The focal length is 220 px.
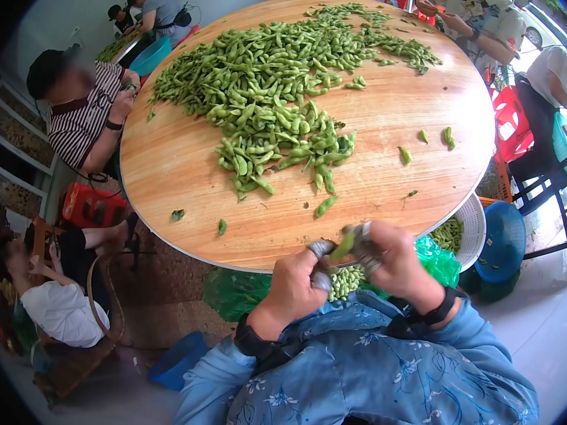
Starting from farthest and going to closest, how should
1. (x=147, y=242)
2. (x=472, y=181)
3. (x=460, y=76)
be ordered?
(x=147, y=242) > (x=460, y=76) > (x=472, y=181)

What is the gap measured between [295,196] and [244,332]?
0.219 metres

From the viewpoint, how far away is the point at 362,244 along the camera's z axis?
0.227m

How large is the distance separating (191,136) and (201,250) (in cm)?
26.4

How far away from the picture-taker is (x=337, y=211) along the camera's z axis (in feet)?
1.086

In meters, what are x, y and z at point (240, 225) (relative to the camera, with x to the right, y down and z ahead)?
(-0.072, 0.021, 0.360)

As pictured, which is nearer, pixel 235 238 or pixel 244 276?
pixel 235 238

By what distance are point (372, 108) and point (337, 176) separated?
171mm

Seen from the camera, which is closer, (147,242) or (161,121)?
(161,121)

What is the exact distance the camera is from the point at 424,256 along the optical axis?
1.388 ft

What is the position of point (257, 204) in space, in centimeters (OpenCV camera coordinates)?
(-4.3, -1.3, 36.2)

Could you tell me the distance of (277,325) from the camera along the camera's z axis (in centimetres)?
24.9

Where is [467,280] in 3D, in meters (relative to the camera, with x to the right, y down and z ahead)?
(0.990, 0.379, 0.822)

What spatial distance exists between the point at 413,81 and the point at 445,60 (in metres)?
0.188

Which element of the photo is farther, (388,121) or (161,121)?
(161,121)

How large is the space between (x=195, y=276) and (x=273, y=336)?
1.037 meters

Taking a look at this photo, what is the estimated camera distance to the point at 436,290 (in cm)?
20.4

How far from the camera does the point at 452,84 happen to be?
1.136 ft

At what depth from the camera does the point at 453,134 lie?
31.7 centimetres

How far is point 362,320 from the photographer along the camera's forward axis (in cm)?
34.4

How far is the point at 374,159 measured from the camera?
1.115ft

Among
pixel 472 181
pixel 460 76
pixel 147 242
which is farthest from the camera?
pixel 147 242

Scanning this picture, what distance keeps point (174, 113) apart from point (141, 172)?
181 millimetres
